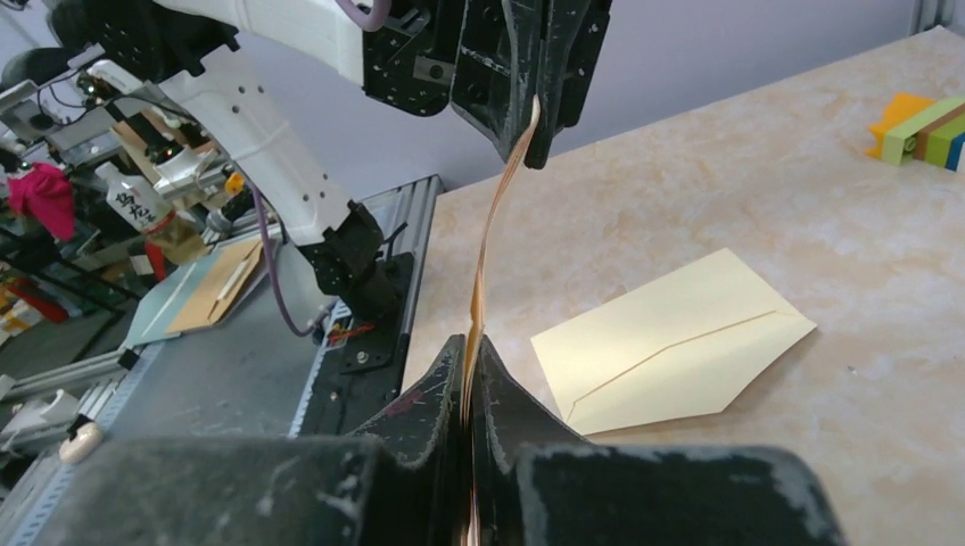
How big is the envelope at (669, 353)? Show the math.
Real size ≈ 21.9 cm
Edges: (558, 405), (785, 300)
Size in the image = √((785 − 558)² + (405 − 300)²) = 250 px
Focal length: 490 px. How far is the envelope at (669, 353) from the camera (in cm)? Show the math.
Depth = focal length × real size ÷ size in the image = 490 × 21.9 ÷ 250 = 42.9 cm
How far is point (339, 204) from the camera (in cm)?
53.4
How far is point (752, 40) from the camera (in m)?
0.690
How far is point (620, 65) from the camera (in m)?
0.720
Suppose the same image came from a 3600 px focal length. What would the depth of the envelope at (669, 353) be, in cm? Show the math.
Depth = focal length × real size ÷ size in the image = 3600 × 21.9 ÷ 250 = 315.4 cm
